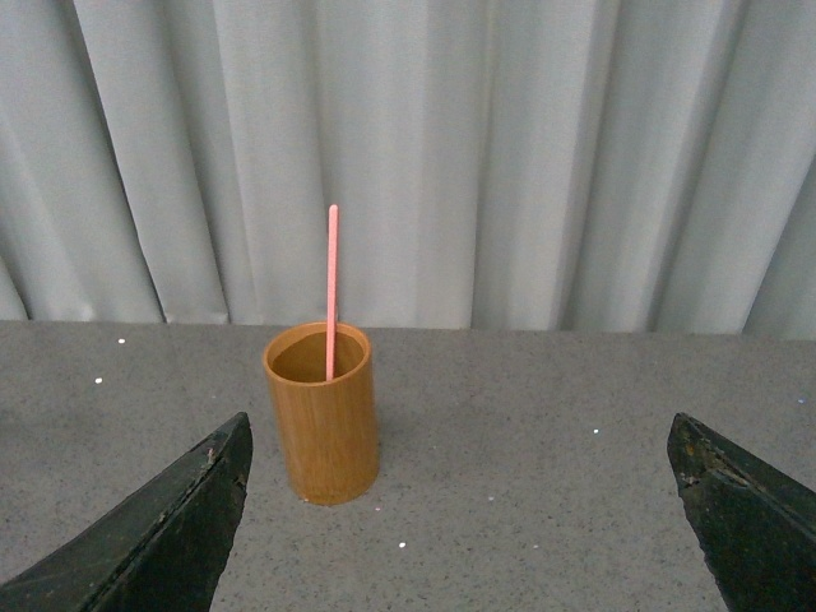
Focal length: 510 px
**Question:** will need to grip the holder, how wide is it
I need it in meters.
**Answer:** 0.072 meters

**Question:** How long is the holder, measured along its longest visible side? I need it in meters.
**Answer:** 0.151 meters

